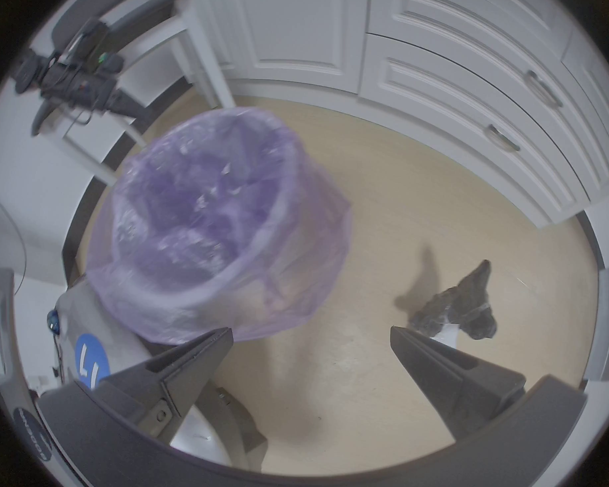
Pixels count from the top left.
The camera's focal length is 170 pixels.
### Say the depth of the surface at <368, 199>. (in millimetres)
approximately 381 mm

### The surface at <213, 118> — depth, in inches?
approximately 7.1 in

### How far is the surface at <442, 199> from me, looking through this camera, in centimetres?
approximately 36.4 cm

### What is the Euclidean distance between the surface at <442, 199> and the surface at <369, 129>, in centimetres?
approximately 29.5 cm

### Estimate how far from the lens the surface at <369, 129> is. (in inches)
approximately 17.6 in

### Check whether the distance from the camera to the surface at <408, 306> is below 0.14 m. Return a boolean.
false

